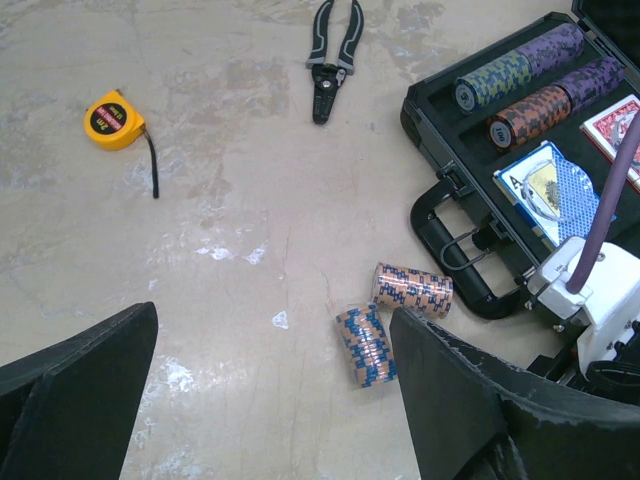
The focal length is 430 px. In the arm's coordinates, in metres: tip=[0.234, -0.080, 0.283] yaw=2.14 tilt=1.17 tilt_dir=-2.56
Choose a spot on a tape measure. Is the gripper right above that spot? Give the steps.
Tape measure: at (113, 122)
Going straight down, the gripper lands at: (292, 363)
Error right in the picture ≈ -0.196 m
Error up in the picture ≈ 0.247 m
Picture right, in the arm's axes = (cos(yaw), sin(yaw)) = (cos(2.14), sin(2.14)) = (-0.539, 0.842)
Picture up, in the arm's axes = (-sin(yaw), cos(yaw)) = (-0.842, -0.539)
Move = error right × picture right + error up × picture up = -0.196 × (-0.539, 0.842) + 0.247 × (-0.842, -0.539) = (-0.102, -0.298) m
New position = tip + move = (0.234, -0.080) + (-0.102, -0.298) = (0.132, -0.378) m
Distance to move = √((-0.102)² + (-0.298)²) = 0.315 m
Lined up (within 0.02 m)? 0.315 ≥ 0.02, so no
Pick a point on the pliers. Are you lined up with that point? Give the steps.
Pliers: at (328, 74)
Going straight down, the gripper lands at: (292, 363)
Error right in the picture ≈ 0.039 m
Error up in the picture ≈ 0.318 m
Picture right, in the arm's axes = (cos(yaw), sin(yaw)) = (cos(2.14), sin(2.14)) = (-0.539, 0.842)
Picture up, in the arm's axes = (-sin(yaw), cos(yaw)) = (-0.842, -0.539)
Move = error right × picture right + error up × picture up = 0.039 × (-0.539, 0.842) + 0.318 × (-0.842, -0.539) = (-0.289, -0.139) m
New position = tip + move = (0.234, -0.080) + (-0.289, -0.139) = (-0.055, -0.219) m
Distance to move = √((-0.289)² + (-0.139)²) = 0.321 m
Lined up (within 0.02 m)? 0.321 ≥ 0.02, so no
